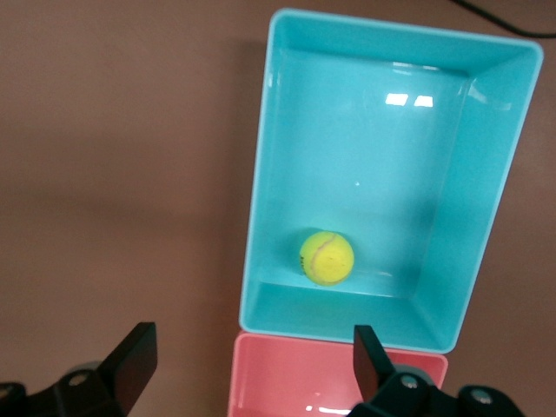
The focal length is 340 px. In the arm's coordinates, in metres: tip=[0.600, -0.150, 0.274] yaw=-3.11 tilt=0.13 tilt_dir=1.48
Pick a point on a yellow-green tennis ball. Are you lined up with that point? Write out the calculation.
Yellow-green tennis ball: pixel (327, 254)
Going straight down, the gripper lands at: (272, 204)
Gap right in the image ≈ 0.063 m
Gap up in the image ≈ -0.045 m
Image right, in the arm's axes = (cos(yaw), sin(yaw)) = (cos(-3.11), sin(-3.11)) = (-1.000, -0.032)
Image up, in the arm's axes = (-sin(yaw), cos(yaw)) = (0.032, -1.000)
Move = gap right × image right + gap up × image up = 0.063 × (-1.000, -0.032) + (-0.045) × (0.032, -1.000) = (-0.064, 0.043) m
Goal = tip + move = (0.600, -0.150) + (-0.064, 0.043) = (0.536, -0.107) m
Length of the move = √((-0.064)² + 0.043²) = 0.077 m
Lined up (within 0.02 m)? 0.077 ≥ 0.02, so no
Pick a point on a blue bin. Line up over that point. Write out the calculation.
Blue bin: pixel (391, 125)
Going straight down, the gripper lands at: (272, 204)
Gap right in the image ≈ 0.145 m
Gap up in the image ≈ 0.097 m
Image right, in the arm's axes = (cos(yaw), sin(yaw)) = (cos(-3.11), sin(-3.11)) = (-1.000, -0.032)
Image up, in the arm's axes = (-sin(yaw), cos(yaw)) = (0.032, -1.000)
Move = gap right × image right + gap up × image up = 0.145 × (-1.000, -0.032) + 0.097 × (0.032, -1.000) = (-0.142, -0.102) m
Goal = tip + move = (0.600, -0.150) + (-0.142, -0.102) = (0.458, -0.252) m
Length of the move = √((-0.142)² + (-0.102)²) = 0.175 m
Lined up to begin with (within 0.02 m)? 0.175 ≥ 0.02, so no
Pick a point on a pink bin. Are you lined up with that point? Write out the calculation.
Pink bin: pixel (284, 377)
Going straight down, the gripper lands at: (272, 204)
Gap right in the image ≈ 0.013 m
Gap up in the image ≈ -0.269 m
Image right, in the arm's axes = (cos(yaw), sin(yaw)) = (cos(-3.11), sin(-3.11)) = (-1.000, -0.032)
Image up, in the arm's axes = (-sin(yaw), cos(yaw)) = (0.032, -1.000)
Move = gap right × image right + gap up × image up = 0.013 × (-1.000, -0.032) + (-0.269) × (0.032, -1.000) = (-0.022, 0.269) m
Goal = tip + move = (0.600, -0.150) + (-0.022, 0.269) = (0.578, 0.119) m
Length of the move = √((-0.022)² + 0.269²) = 0.270 m
Lined up (within 0.02 m)? 0.270 ≥ 0.02, so no
